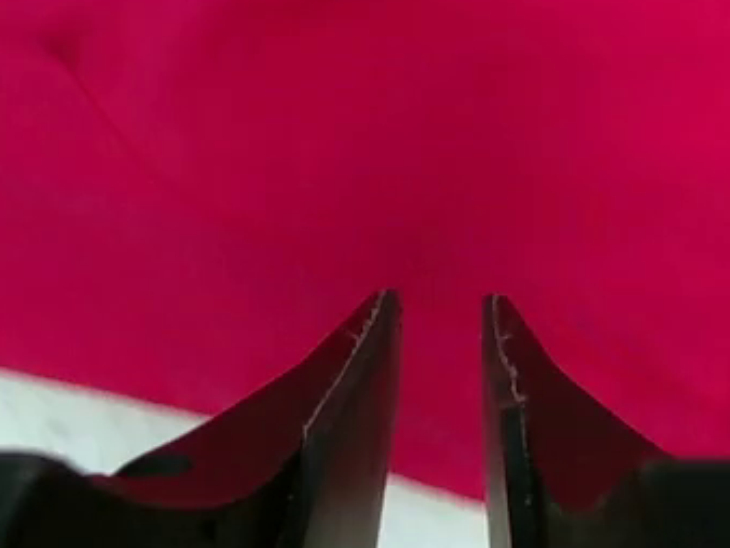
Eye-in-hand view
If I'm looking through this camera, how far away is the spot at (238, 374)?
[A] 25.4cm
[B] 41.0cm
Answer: A
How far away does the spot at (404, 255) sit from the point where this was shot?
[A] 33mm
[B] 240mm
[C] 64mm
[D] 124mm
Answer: B
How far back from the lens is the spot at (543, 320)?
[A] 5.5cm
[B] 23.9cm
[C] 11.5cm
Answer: B
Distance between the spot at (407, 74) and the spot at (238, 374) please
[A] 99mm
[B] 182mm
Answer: A
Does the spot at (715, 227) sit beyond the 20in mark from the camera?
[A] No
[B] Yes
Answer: A
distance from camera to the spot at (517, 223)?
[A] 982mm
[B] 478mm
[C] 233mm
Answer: C
